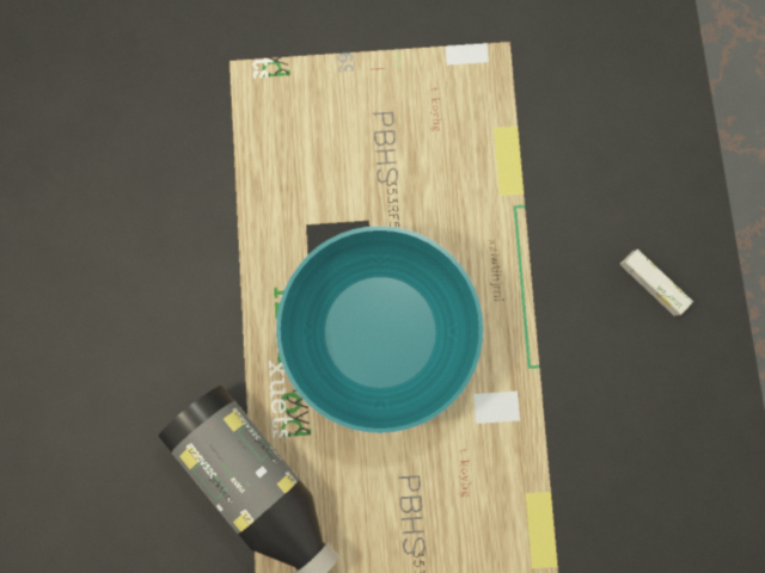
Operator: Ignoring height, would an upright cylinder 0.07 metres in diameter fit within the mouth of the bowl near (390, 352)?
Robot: yes
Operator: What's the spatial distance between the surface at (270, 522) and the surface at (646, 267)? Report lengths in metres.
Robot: 0.33
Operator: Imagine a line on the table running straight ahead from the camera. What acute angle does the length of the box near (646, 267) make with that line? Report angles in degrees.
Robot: 44
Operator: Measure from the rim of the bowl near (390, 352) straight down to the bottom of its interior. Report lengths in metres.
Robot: 0.06
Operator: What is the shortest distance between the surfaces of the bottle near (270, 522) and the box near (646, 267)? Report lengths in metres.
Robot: 0.29
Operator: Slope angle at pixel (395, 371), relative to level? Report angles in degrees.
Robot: 0
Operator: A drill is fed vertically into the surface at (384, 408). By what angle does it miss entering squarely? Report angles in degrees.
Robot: 58
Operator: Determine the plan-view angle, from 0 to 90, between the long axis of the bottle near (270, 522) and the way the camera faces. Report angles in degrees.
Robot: 39
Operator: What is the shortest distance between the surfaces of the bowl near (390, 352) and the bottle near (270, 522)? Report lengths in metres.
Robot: 0.05
